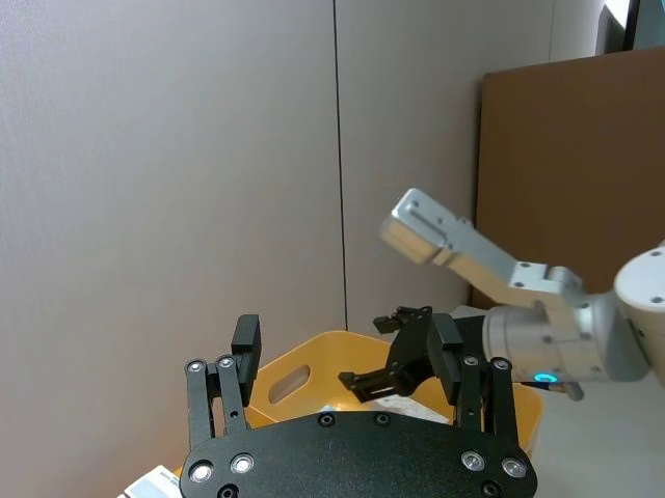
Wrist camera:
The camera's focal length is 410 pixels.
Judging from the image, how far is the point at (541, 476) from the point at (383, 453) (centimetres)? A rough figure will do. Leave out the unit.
47
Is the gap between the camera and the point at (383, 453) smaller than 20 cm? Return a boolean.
true
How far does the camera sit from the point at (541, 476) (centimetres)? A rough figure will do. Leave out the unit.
48
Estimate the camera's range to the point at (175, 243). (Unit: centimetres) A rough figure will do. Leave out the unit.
40
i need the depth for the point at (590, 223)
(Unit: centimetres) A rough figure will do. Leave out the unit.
76
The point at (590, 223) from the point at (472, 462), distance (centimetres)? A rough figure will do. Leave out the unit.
79
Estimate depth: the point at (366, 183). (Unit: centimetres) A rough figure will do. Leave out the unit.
62
